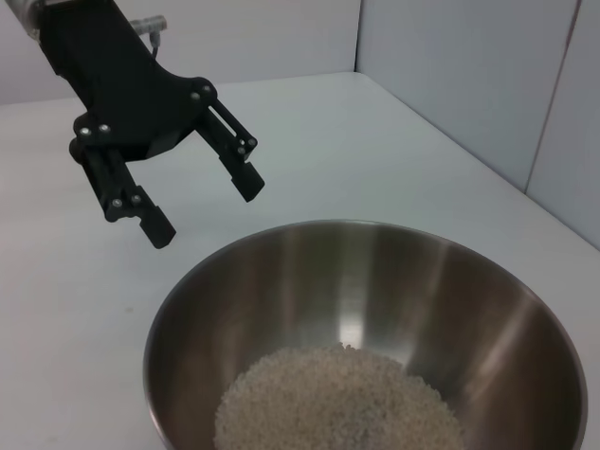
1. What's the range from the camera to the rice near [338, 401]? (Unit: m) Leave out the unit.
0.355
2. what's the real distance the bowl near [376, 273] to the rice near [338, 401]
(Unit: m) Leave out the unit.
0.091
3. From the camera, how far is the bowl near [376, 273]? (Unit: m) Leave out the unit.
0.398
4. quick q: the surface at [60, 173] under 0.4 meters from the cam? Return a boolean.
False
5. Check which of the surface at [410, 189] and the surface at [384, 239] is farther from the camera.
surface at [410, 189]
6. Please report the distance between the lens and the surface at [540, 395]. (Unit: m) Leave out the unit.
0.307
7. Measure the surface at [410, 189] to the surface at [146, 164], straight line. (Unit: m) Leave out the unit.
0.288
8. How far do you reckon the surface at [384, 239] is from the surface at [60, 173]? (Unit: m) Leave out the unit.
0.385
